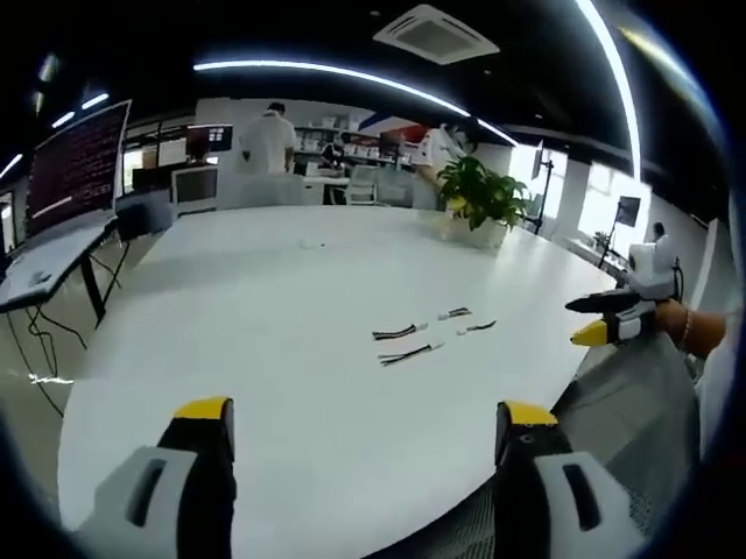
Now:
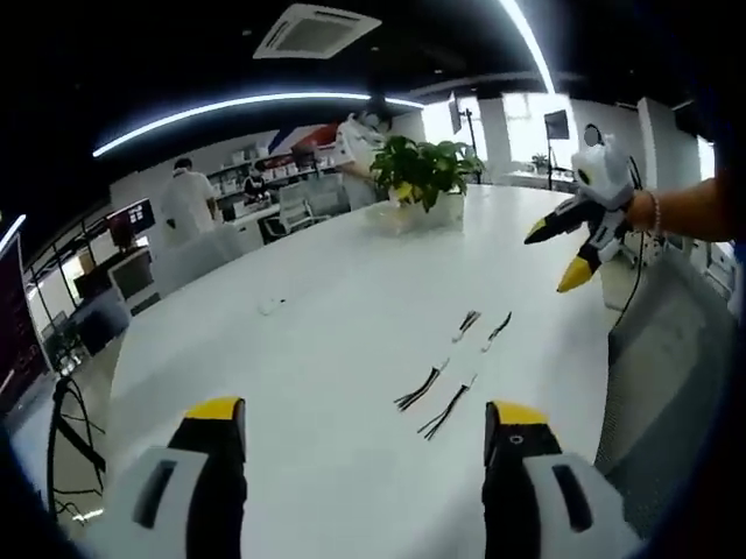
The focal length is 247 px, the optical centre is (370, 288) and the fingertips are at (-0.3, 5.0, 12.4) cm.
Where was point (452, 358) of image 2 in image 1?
[431, 325]
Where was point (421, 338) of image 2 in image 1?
[415, 306]
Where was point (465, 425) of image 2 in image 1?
[419, 370]
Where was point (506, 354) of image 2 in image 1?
[477, 344]
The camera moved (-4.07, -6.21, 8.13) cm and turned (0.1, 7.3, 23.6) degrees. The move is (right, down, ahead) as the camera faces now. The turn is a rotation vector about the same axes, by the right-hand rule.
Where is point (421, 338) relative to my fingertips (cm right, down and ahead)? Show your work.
Match in image 1: (415, 306)
Lens distortion: small
Corrected for the turn = (415, 306) rotated by (-0.1, -7.3, -23.6) degrees = (387, 293)
Parallax in y = 293 - 338 = -45 px
Pixels from centre = 293 - 288 = 5 px
Depth = (focal length * move down - pixels from centre * move ahead) / parallax = (247 * (-6.21) - 5 * 8.13) / (-45) = (-1533.87 - 40.65) / (-45) = -1574.52 / (-45) = 35.0 cm
Right of the camera ~ 7.4 cm
Down from the camera ~ 7.2 cm
Offset = (right, down, depth) - fingertips = (7.4, 7.2, 35.0) - (-0.3, 5.0, 12.4) = (7.7, 2.2, 22.6) cm
Would the fingertips close on that exact spot? no
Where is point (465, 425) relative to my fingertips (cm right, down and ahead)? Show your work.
Match in image 1: (419, 370)
Lens distortion: too large to triangulate
Depth ~ 20.7 cm
Right of the camera ~ 9.6 cm
Down from the camera ~ 13.8 cm
Offset = (right, down, depth) - fingertips = (9.6, 13.8, 20.7) - (-0.3, 5.0, 12.4) = (9.9, 8.8, 8.3) cm
Would the fingertips close on that exact spot? no
